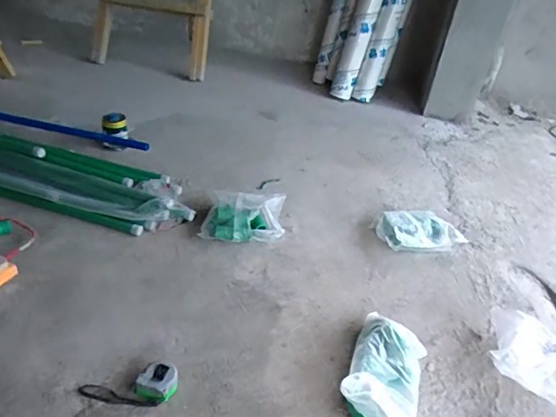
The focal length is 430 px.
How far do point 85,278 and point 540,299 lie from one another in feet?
3.678

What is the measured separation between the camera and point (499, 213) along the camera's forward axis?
1.377 meters

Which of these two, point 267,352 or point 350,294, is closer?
point 267,352

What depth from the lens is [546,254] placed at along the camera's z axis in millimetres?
1224

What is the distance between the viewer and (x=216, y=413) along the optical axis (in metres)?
0.763

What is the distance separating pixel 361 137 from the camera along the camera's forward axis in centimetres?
171.3

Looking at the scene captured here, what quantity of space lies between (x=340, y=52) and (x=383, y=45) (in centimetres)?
22.9

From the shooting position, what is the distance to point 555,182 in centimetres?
157.5

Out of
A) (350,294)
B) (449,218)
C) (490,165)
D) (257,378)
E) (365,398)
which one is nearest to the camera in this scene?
(365,398)

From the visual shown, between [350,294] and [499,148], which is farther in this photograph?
[499,148]

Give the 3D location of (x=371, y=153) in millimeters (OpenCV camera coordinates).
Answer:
(348, -204, 1610)

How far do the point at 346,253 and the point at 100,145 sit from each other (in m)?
0.906

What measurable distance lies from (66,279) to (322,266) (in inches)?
24.45

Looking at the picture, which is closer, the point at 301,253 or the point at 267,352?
the point at 267,352

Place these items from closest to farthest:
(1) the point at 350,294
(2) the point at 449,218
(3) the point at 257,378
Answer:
(3) the point at 257,378 → (1) the point at 350,294 → (2) the point at 449,218

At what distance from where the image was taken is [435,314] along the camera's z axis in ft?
3.297

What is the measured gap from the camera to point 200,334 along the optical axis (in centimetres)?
89.0

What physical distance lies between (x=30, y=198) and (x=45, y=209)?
0.175ft

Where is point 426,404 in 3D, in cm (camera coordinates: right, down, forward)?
(28.0, 36.7, 80.9)

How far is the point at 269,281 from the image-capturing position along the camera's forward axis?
1.037m

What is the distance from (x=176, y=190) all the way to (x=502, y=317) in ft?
2.966

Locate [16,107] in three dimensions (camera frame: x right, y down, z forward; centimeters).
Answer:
(-137.5, -52.9, 226.3)

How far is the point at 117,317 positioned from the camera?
0.906 meters
